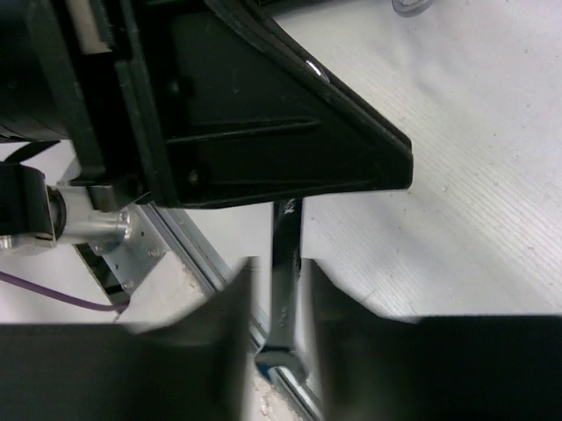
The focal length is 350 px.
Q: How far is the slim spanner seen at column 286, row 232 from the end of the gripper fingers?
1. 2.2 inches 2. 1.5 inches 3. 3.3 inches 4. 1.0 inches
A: 4
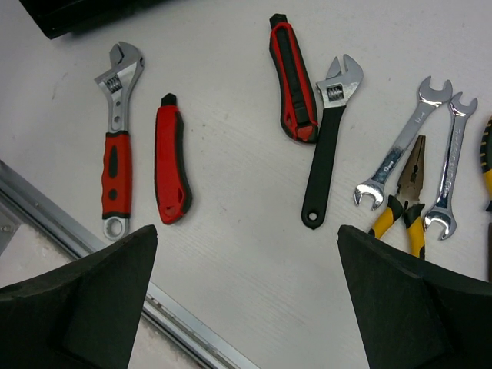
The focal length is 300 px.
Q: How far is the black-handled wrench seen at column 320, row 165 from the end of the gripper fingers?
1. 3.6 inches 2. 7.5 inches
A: 2
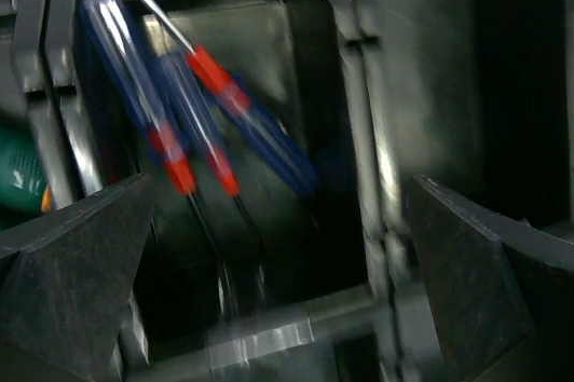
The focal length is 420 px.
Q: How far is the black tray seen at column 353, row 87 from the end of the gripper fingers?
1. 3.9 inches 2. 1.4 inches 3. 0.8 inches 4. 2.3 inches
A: 4
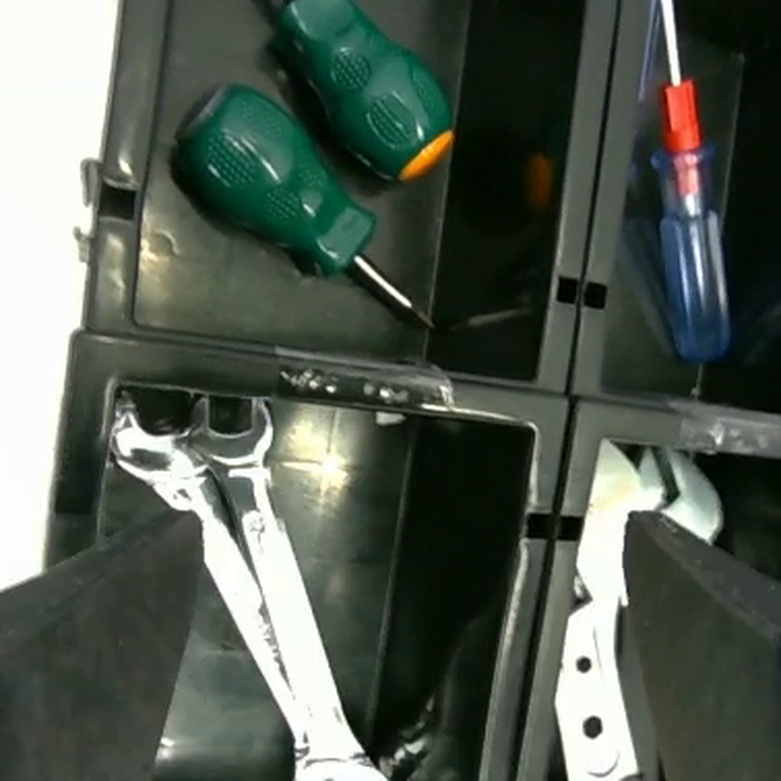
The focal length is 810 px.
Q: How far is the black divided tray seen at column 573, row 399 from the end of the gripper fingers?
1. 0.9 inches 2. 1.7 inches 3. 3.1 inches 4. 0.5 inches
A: 3
